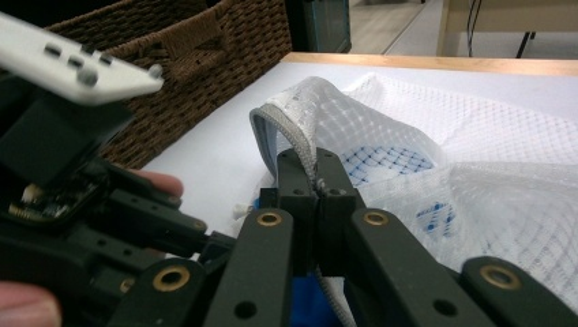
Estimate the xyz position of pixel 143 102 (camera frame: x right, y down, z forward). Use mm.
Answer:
(-147, -63, 301)

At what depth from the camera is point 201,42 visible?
0.331 m

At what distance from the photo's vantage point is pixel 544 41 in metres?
1.620

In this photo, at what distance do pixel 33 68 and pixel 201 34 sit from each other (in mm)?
284

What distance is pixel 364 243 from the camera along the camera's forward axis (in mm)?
64

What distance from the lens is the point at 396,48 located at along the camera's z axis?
5.824ft

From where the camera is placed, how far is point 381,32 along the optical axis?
203.2 centimetres

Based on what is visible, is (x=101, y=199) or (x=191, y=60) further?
(x=191, y=60)

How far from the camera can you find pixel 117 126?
4.23 inches

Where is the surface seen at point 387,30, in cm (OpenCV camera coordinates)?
(69.2, -92.4, 203.5)

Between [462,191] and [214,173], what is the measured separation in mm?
209

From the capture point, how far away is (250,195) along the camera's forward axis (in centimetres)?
25.2

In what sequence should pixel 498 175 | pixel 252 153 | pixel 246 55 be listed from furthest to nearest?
pixel 246 55
pixel 252 153
pixel 498 175

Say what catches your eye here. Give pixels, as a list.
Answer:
- mesh bag [476,157]

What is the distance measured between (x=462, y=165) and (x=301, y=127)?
175 millimetres

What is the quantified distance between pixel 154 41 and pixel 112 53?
43 millimetres

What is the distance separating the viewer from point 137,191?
14.5 centimetres

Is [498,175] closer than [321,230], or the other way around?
[321,230]
